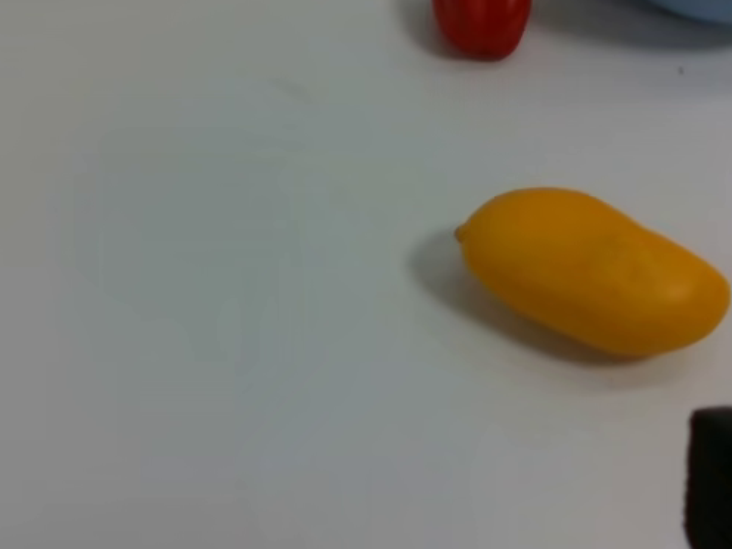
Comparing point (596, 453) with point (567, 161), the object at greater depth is point (567, 161).
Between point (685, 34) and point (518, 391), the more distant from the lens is point (685, 34).
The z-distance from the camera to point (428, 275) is 44.8 centimeters.
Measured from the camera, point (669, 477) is 38.0 centimeters away.
